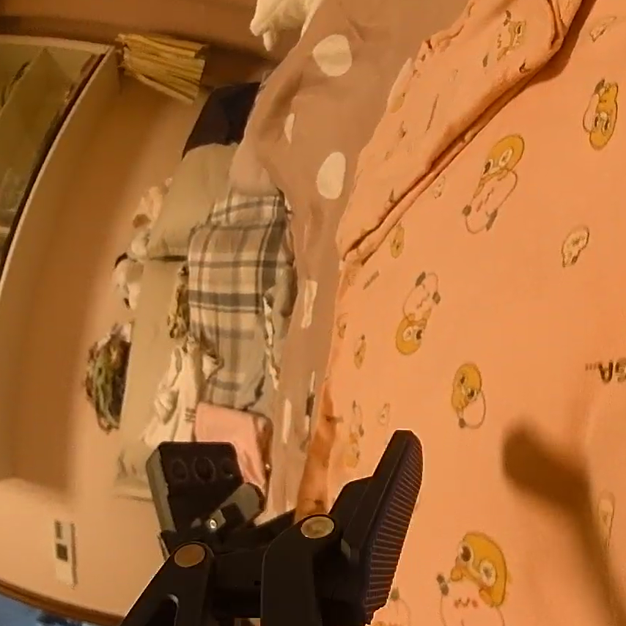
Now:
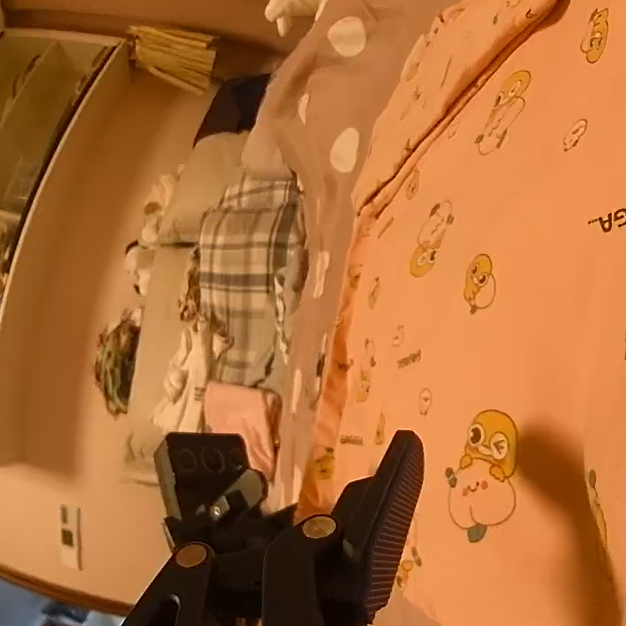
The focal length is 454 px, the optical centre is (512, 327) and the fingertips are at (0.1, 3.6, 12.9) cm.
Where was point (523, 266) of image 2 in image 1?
[514, 394]
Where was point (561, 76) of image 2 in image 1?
[560, 157]
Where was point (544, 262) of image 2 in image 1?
[535, 395]
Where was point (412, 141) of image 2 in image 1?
[396, 193]
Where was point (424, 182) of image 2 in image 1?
[408, 241]
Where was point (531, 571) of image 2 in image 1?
out of view
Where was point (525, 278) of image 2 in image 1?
[516, 409]
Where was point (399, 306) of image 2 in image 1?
[385, 378]
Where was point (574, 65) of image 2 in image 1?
[575, 146]
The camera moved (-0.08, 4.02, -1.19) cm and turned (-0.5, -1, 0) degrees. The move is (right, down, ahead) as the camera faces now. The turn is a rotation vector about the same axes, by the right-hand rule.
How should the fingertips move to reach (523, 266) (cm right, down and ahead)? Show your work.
Match in image 1: (514, 394)
Lens distortion: small
Without the rotation = (514, 394) rotated by (0.5, 1, 0) degrees = (522, 390)
Shift in y = 390 - 266 = 124 px
Pixels from centre = 390 - 327 = 63 px
Depth = (focal length × move down - pixels from centre × move ahead) / shift = (454 × 4.02 - 63 × (-1.19)) / 124 = (1825.08 - (-74.97)) / 124 = 1900.05 / 124 = 15.3 cm
Right of the camera = (x - centre x) × depth / focal length = (523 - 512) × 15.3 / 454 = 0.4 cm
Down from the camera = (y - centre y) × depth / focal length = (266 - 327) × 15.3 / 454 = -2.1 cm
Offset = (right, down, depth) - fingertips = (0.4, -2.1, 15.3) - (0.1, 3.6, 12.9) = (0.3, -5.7, 2.4) cm
Between the fingers? no
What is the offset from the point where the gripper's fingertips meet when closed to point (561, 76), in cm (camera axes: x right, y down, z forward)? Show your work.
Match in image 1: (560, 157)
Lens distortion: too large to triangulate
Depth by eye ≈ 16.0 cm
Right of the camera ≈ 2.0 cm
Down from the camera ≈ -10.0 cm
Offset = (right, down, depth) - fingertips = (2.0, -10.0, 16.0) - (0.1, 3.6, 12.9) = (1.9, -13.6, 3.1) cm
Between the fingers? no
